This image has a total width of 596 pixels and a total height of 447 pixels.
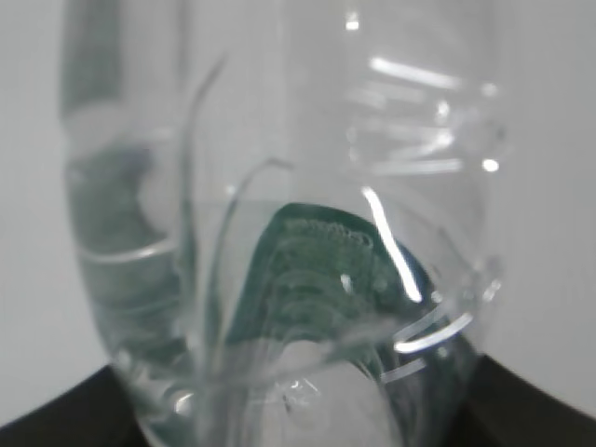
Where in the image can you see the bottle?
[279, 261]

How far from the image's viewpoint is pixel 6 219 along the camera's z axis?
30.1cm

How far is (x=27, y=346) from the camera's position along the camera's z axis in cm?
33.2

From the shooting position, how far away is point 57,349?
366 millimetres

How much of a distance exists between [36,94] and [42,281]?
13.5 centimetres

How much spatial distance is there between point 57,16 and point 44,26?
0.058 feet

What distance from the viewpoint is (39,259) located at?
336 millimetres

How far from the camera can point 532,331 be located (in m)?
0.314

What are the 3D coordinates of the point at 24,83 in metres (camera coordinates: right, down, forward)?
(-0.182, -0.082, 0.305)

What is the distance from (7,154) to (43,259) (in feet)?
0.280

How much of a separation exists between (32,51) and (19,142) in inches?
2.46

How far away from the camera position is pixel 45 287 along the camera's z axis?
0.345m

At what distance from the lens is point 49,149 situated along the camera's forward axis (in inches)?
13.27

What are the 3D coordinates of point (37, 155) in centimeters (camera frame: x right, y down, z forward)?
(-18.4, -3.6, 32.4)

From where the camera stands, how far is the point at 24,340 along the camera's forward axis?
328mm
